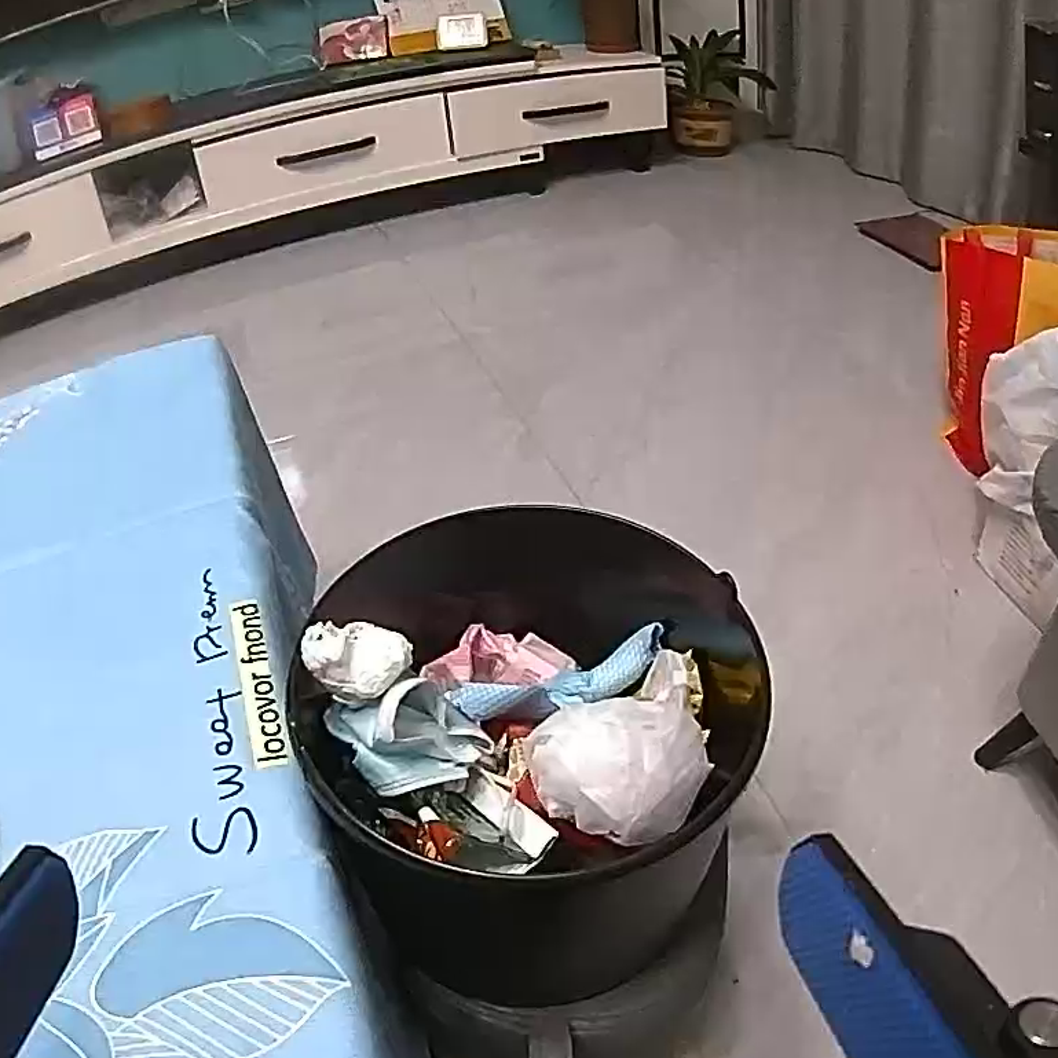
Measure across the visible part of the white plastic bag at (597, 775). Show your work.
Physical size: about 7.3 cm
Edge pixels: (536, 785), (707, 759)
Apparent size = sqrt((707 - 536)^2 + (785 - 759)^2) = 173 px
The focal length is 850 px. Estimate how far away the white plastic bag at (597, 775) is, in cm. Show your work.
Depth = focal length * physical size / apparent size = 850 * 7.3 / 173 = 35.9 cm
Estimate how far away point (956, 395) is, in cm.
103.7
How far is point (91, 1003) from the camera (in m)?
0.292
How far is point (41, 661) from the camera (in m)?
0.429
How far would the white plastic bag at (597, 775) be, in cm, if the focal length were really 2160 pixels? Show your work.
Depth = focal length * physical size / apparent size = 2160 * 7.3 / 173 = 91.1 cm
